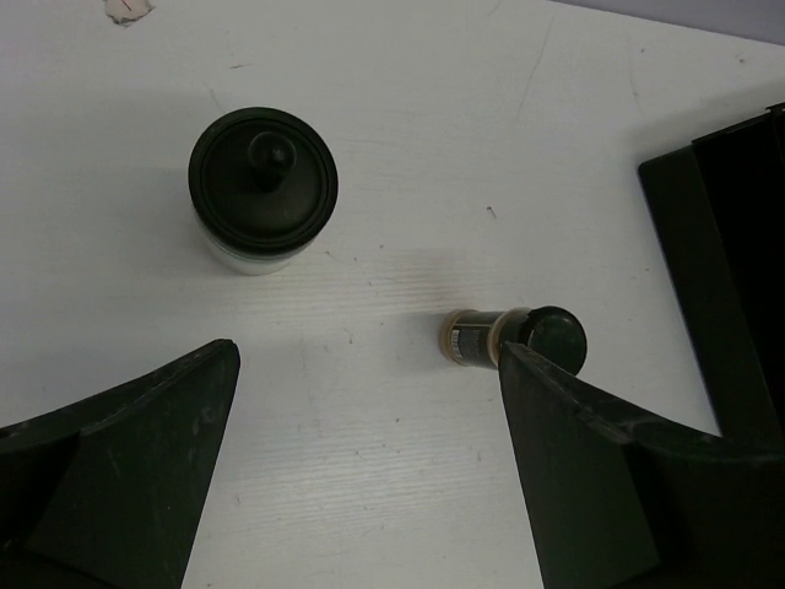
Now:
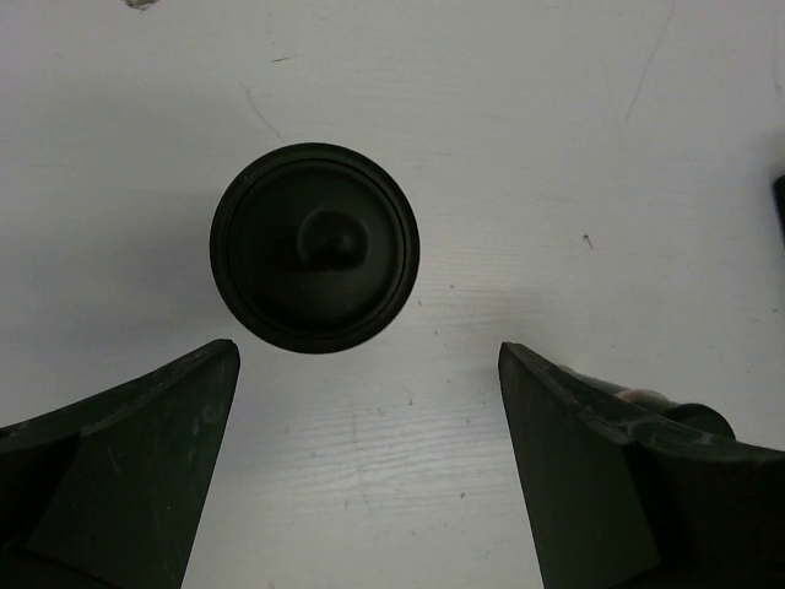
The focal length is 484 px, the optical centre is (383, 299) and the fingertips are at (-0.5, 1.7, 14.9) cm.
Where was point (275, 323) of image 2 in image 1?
[236, 233]
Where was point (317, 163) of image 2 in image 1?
[262, 121]
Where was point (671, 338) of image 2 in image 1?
[564, 291]
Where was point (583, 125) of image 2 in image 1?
[482, 120]
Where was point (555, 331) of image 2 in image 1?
[468, 284]
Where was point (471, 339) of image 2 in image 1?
[398, 289]
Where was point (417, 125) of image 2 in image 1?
[348, 119]
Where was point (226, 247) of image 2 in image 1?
[198, 177]
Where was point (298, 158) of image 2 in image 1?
[249, 118]
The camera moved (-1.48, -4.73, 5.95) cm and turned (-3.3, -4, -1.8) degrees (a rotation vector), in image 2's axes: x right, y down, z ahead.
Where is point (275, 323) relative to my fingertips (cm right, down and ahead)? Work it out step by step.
In image 1: (236, 233)
Lens distortion: small
Without the rotation = (236, 233) rotated by (3.3, 4, 1.8) degrees = (274, 202)
Shift in y = 202 - 323 = -121 px
Pixels from centre = 202 - 299 = -97 px
Depth = (focal length * move down - pixels from centre * move ahead) / shift = (484 * (-4.73) - (-97) * 5.95) / (-121) = (-2289.32 - (-577.15)) / (-121) = -1712.17 / (-121) = 14.2 cm
Right of the camera = (x - centre x) * depth / focal length = (275 - 383) * 14.2 / 484 = -3.2 cm
Down from the camera = (y - centre y) * depth / focal length = (323 - 299) * 14.2 / 484 = 0.7 cm
From the fingertips = (right, down, depth) - fingertips = (-3.2, 0.7, 14.2) - (-0.5, 1.7, 14.9) = (-2.7, -1.0, -0.7) cm
Is that point where the fingertips would close? maybe
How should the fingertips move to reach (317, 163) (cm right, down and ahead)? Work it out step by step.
In image 1: (262, 121)
Lens distortion: small
Without the rotation = (262, 121) rotated by (3.3, 4, 1.8) degrees = (301, 88)
Shift in y = 88 - 163 = -75 px
Pixels from centre = 88 - 299 = -211 px
Depth = (focal length * move down - pixels from centre * move ahead) / shift = (484 * (-4.73) - (-211) * 5.95) / (-75) = (-2289.32 - (-1255.45)) / (-75) = -1033.87 / (-75) = 13.8 cm
Right of the camera = (x - centre x) * depth / focal length = (317 - 383) * 13.8 / 484 = -1.9 cm
Down from the camera = (y - centre y) * depth / focal length = (163 - 299) * 13.8 / 484 = -3.9 cm
From the fingertips = (right, down, depth) - fingertips = (-1.9, -3.9, 13.8) - (-0.5, 1.7, 14.9) = (-1.4, -5.6, -1.1) cm
Is that point where the fingertips would close? no
